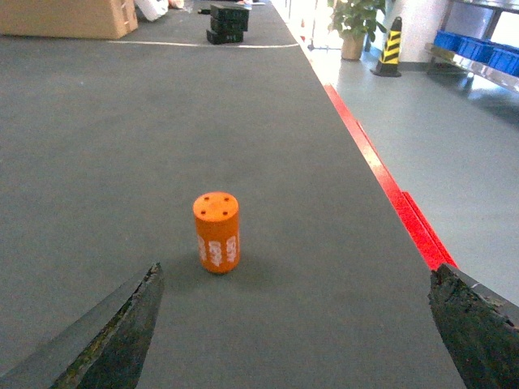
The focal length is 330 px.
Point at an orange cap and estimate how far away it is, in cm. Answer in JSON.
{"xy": [216, 232], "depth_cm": 30.9}
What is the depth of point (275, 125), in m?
0.687
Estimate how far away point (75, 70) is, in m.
0.949
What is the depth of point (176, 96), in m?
0.806
